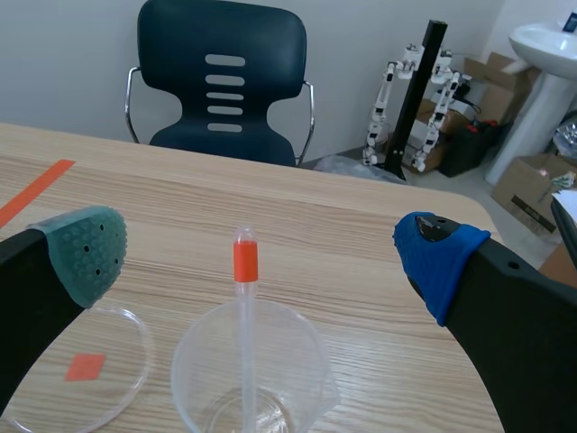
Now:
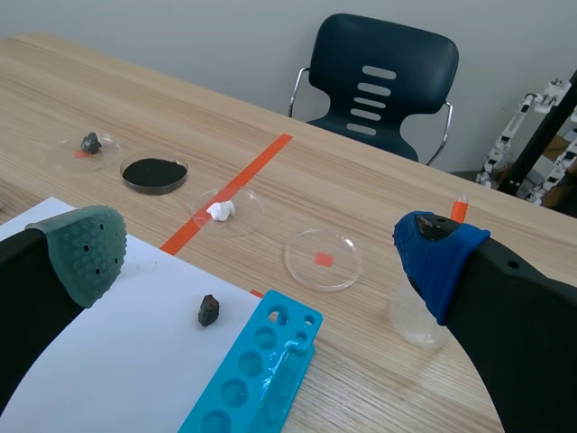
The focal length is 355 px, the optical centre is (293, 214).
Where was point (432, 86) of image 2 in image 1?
[285, 66]
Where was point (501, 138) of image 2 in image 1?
[376, 110]
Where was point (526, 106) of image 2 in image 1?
[390, 75]
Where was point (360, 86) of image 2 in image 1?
[208, 79]
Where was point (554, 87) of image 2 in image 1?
[410, 53]
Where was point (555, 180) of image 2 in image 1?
[432, 142]
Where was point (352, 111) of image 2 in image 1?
[209, 109]
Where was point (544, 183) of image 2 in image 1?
[423, 147]
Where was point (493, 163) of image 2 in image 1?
[374, 137]
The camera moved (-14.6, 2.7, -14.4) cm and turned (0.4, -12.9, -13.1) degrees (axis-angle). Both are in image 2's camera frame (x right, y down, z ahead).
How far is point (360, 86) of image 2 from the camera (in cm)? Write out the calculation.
In image 1: (208, 79)
Lens distortion: small
Without the rotation = (208, 79) rotated by (-0.4, 12.9, 13.1) degrees = (320, 78)
Parallax in x = 320 − 360 = -40 px
Pixels from centre = 320 − 293 = 27 px
Depth = (focal length × move right − pixels from centre × move ahead) / parallax = (355 × (-14.6) − 27 × (-14.4)) / (-40) = (-5183 − (-388.8)) / (-40) = -4794.2 / (-40) = 119.9 cm
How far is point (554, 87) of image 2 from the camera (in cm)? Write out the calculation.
In image 1: (410, 53)
Lens distortion: small
Without the rotation = (410, 53) rotated by (-0.4, 12.9, 13.1) degrees = (546, 81)
Parallax in x = 546 − 554 = -8 px, too small to triangulate
Depth by eye ≈ 146.3 cm
